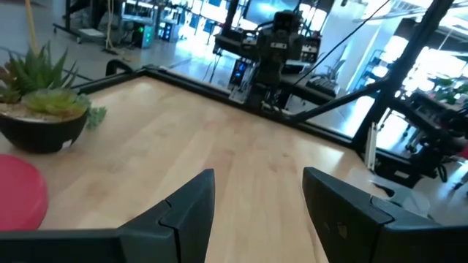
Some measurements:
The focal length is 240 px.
how far forward must the claw go to be level with the plant located at (34, 82)
Round it. Answer in a sentence.

The plant located at (34, 82) is 21cm ahead.

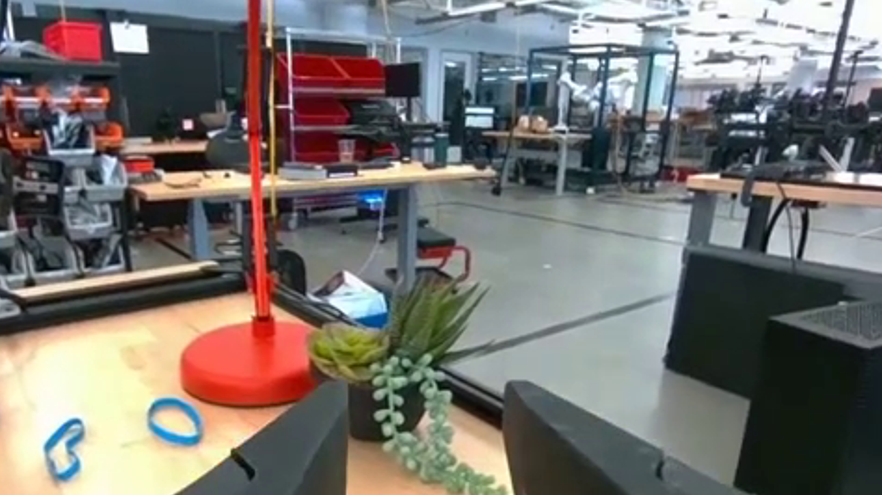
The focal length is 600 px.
how far forward must the claw go to be level with the plant located at (348, 347)
Round it. Answer in a sentence.

The plant located at (348, 347) is 31cm ahead.

